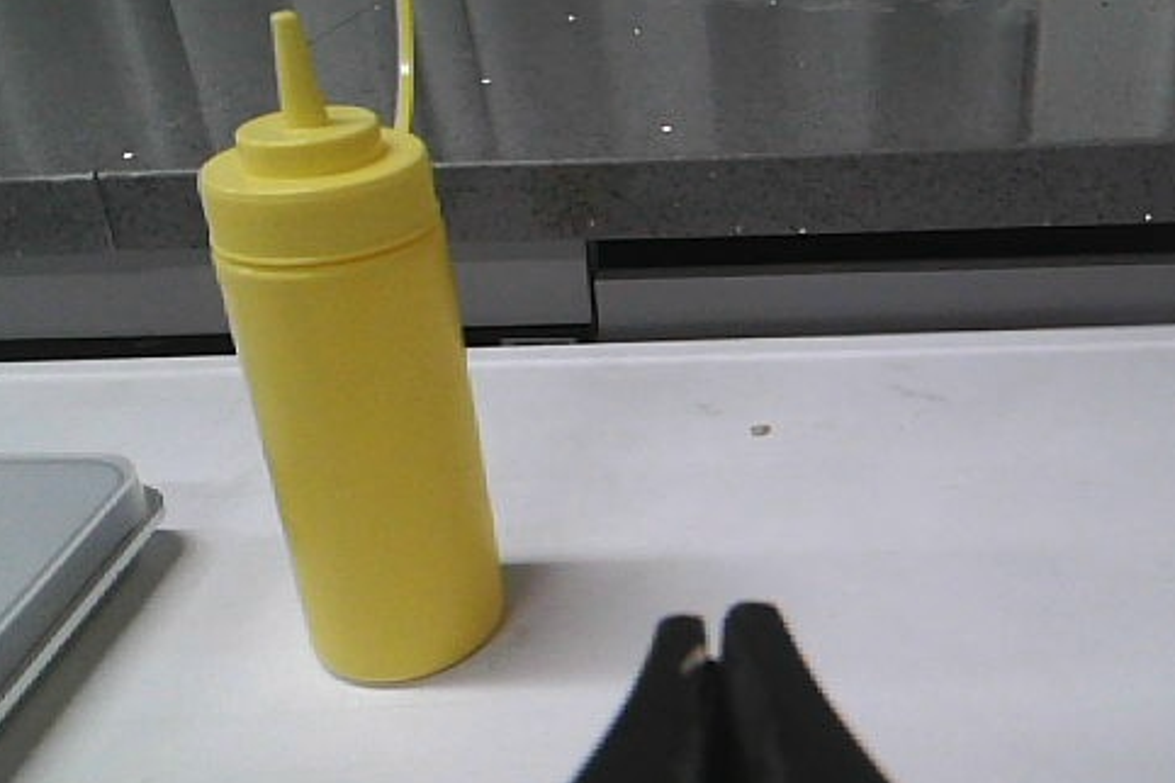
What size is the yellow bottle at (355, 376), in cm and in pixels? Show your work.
True size ~ 19.5 cm
Opposite edges: (281, 12), (417, 677)
Size in the image = sqrt((417 - 281)**2 + (677 - 12)**2) = 679 px
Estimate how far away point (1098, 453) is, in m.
0.468
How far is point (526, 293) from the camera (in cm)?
58.1
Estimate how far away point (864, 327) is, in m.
0.581
